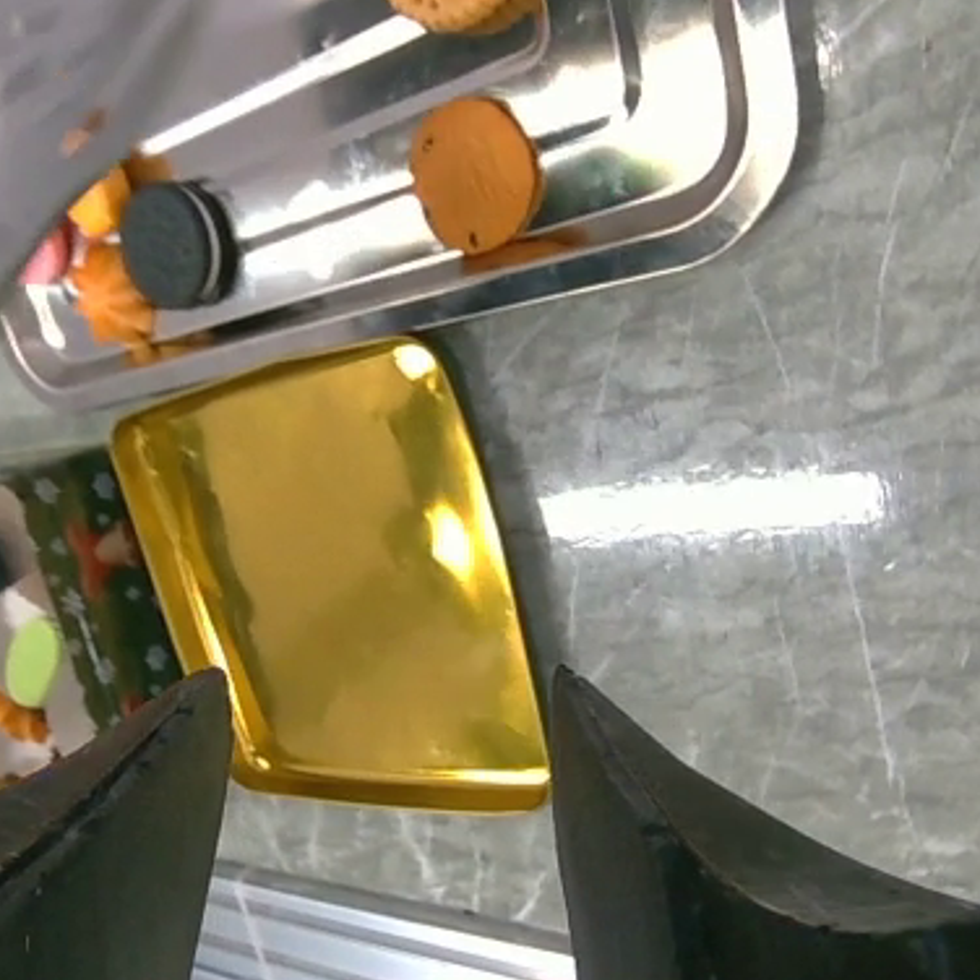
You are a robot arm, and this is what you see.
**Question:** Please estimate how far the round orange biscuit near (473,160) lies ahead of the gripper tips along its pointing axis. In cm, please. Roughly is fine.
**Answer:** 20cm

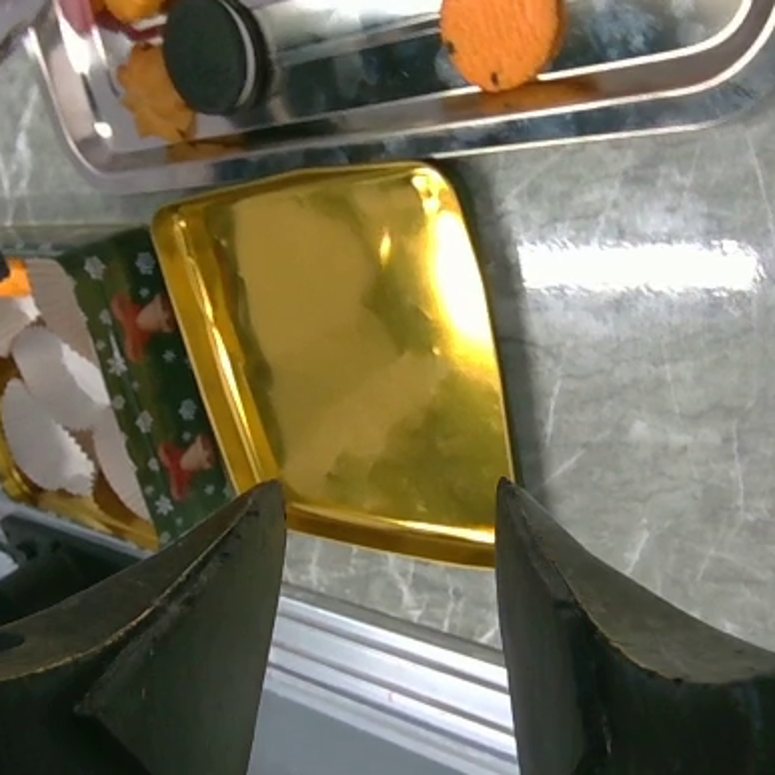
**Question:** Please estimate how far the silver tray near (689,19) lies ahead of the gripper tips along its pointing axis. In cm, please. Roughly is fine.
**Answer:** 15cm

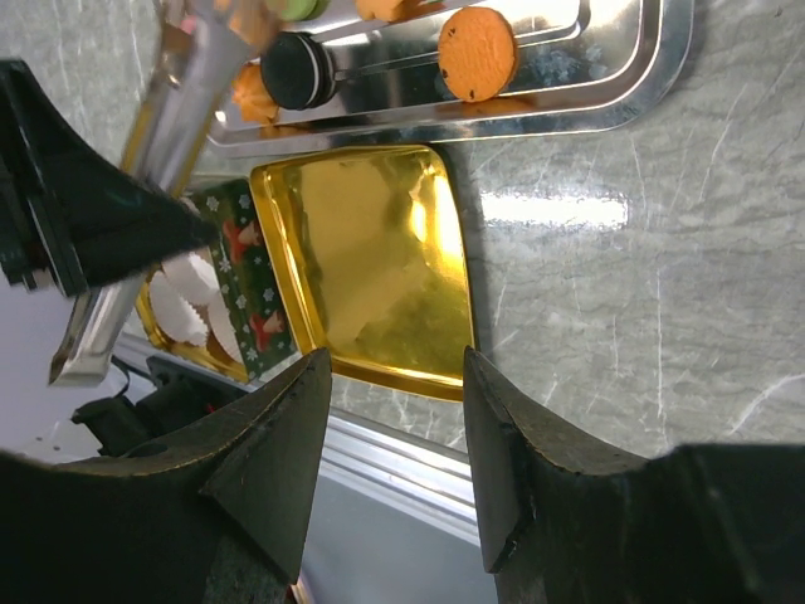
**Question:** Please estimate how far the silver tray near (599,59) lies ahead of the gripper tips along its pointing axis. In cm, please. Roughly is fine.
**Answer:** 14cm

